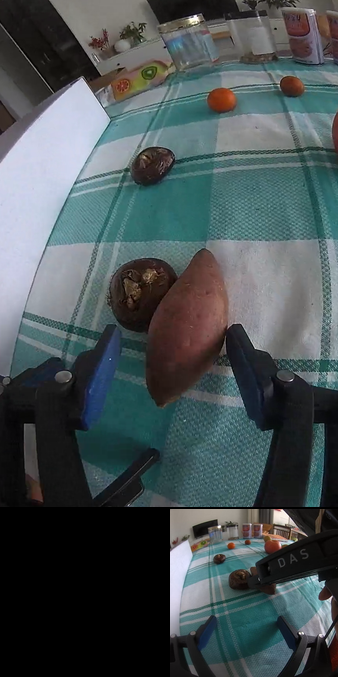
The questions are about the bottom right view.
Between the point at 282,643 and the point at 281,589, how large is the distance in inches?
3.88

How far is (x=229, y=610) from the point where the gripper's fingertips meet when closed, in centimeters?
2.9

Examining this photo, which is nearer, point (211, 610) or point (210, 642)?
point (210, 642)

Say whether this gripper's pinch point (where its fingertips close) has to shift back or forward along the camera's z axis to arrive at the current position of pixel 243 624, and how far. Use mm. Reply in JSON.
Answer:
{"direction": "back", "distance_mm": 25}

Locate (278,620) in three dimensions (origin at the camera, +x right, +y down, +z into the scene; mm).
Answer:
(35, 39, 105)

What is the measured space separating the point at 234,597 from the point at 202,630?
7.9cm

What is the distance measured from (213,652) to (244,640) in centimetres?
4.8

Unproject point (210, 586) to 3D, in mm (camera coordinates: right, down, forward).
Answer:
(-90, -14, 148)

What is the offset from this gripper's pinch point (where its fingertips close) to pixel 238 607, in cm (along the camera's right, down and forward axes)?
(-1.1, -1.4, -0.7)

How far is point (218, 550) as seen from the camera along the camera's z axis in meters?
0.294

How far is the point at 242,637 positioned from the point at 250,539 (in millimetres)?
562

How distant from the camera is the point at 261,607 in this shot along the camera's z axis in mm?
125

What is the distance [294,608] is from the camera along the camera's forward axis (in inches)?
4.93

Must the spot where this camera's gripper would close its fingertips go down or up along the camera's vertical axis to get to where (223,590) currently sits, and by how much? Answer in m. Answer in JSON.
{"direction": "up", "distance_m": 0.042}

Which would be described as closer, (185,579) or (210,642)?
(210,642)

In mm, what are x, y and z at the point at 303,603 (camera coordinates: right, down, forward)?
(96, 20, 132)

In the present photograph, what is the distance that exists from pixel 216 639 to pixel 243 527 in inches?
23.18

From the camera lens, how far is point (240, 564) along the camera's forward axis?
0.208m

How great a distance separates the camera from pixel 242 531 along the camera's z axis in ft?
1.445

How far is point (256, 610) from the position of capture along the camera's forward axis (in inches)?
4.75

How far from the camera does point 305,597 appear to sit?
0.143 m

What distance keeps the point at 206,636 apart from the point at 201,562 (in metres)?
0.256

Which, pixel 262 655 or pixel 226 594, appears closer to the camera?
pixel 262 655

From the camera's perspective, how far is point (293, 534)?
1.986 m

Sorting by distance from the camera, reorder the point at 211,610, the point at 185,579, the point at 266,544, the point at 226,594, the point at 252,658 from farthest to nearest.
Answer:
the point at 266,544, the point at 185,579, the point at 226,594, the point at 211,610, the point at 252,658

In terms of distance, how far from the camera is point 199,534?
62.59 inches

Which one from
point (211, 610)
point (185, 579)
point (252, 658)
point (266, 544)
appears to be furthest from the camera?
point (266, 544)
